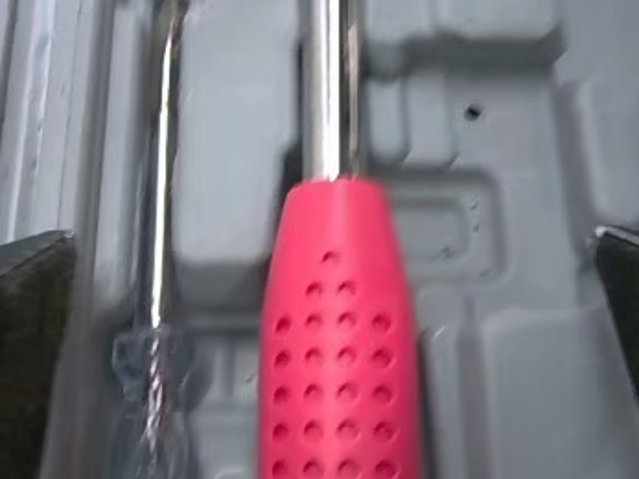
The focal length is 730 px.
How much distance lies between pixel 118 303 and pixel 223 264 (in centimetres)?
1.7

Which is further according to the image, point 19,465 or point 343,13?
point 343,13

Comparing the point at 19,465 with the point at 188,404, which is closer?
the point at 19,465

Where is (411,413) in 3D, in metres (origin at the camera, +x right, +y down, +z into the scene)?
(0.013, 0.024, 0.102)

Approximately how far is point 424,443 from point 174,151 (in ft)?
0.201

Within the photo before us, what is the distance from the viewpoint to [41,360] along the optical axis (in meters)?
0.086

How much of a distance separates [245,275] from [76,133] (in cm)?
3.6

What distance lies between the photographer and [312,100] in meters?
0.121

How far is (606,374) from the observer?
0.109 metres

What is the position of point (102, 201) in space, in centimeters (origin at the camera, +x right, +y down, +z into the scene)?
(-3.5, -0.6, 11.7)

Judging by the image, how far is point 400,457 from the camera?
0.099 meters

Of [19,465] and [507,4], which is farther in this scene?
[507,4]

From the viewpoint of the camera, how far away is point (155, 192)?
11.8cm

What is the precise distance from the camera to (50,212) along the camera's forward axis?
0.112 meters

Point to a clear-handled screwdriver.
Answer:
(153, 332)

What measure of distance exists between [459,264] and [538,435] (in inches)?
1.16

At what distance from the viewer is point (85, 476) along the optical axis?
0.350 ft

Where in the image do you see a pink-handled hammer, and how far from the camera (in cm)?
[336, 406], 9.9 cm

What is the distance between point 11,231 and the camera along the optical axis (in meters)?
0.112
